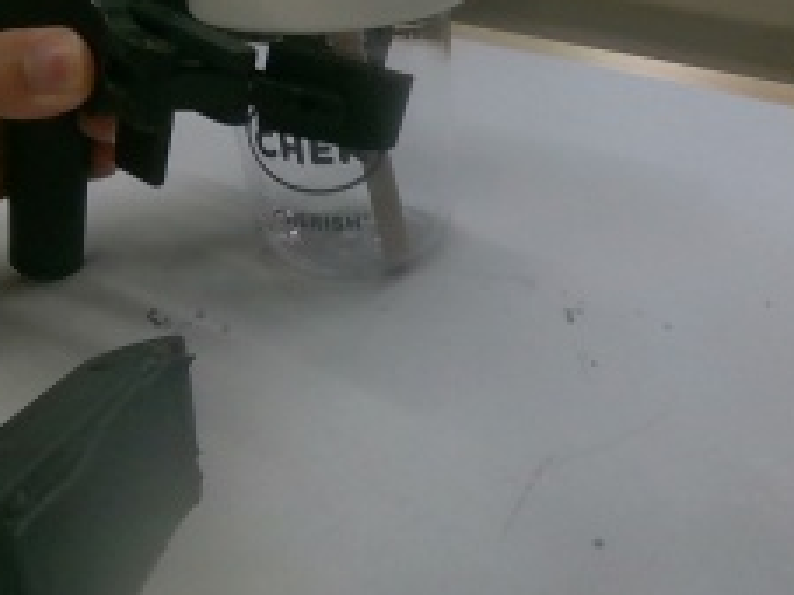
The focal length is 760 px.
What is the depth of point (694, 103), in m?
0.39
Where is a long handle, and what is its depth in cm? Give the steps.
Pixel: (47, 141)
Edges: (8, 196), (85, 196)
Size in pixels = 85 − 8 = 77 px
Physical size ≈ 2.3 cm
Distance from the camera = focal length × physical size ÷ size in pixels = 760 × 2.3 ÷ 77 = 22.7 cm
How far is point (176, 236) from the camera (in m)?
0.28
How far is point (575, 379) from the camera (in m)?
0.21
